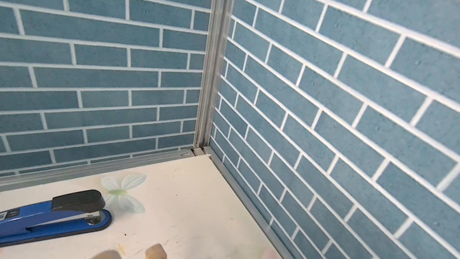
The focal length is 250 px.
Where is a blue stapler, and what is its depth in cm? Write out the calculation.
Location: (69, 215)
Edge pixels: (42, 202), (48, 238)
Size in the image = sqrt((48 - 42)^2 + (238 - 202)^2) = 36 px
True size ≈ 5.6 cm
Depth = focal length * true size / size in the image = 250 * 5.6 / 36 = 38.9 cm
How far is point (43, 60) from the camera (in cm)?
41.7
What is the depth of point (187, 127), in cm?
67.0
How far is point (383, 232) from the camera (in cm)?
34.4
